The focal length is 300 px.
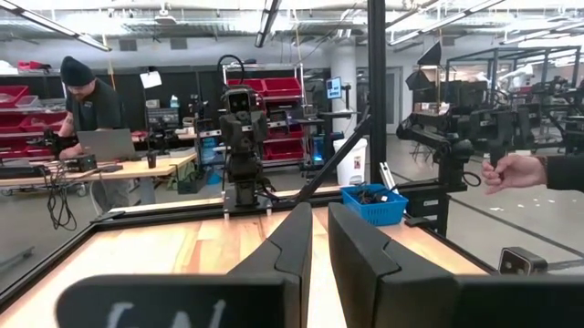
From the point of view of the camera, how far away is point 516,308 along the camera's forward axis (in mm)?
36

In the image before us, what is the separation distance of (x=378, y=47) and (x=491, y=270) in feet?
1.85

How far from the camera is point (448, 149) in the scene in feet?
2.77

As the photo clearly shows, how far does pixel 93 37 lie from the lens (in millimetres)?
4426

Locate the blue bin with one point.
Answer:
(374,202)

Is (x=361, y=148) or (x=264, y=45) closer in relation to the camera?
(x=361, y=148)

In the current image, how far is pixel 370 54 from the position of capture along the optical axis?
76.7 cm

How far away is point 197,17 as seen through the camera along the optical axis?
14.674 feet

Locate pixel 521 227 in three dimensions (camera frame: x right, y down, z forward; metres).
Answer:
(1.938, 0.520, 2.493)

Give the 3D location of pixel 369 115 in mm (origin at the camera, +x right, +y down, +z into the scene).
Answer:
(198, -136, 783)

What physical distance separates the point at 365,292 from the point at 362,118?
768 millimetres

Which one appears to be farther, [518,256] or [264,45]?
[264,45]

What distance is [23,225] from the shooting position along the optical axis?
2.96 m

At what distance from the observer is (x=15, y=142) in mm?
3624

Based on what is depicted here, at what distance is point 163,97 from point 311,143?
86.39 inches

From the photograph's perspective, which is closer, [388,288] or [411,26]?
[388,288]

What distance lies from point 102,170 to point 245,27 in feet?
12.03

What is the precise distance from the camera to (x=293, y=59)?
16.054 feet
